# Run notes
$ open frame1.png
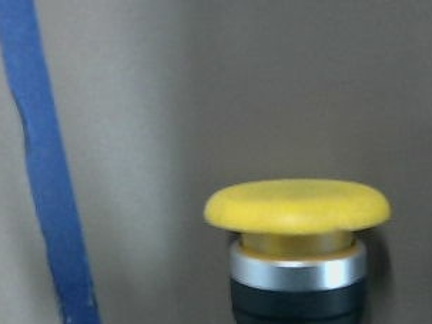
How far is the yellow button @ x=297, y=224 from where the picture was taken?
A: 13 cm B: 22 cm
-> A
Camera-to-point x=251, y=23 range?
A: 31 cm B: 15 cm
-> B
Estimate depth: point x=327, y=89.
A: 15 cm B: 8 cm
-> A
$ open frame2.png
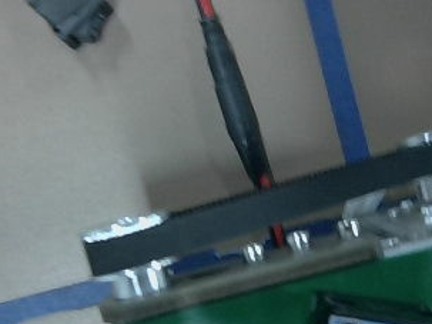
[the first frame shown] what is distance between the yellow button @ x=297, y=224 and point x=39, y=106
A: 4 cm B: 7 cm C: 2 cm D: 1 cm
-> B
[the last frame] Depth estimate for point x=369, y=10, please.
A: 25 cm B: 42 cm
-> A
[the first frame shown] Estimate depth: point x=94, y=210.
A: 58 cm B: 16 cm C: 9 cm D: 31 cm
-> B
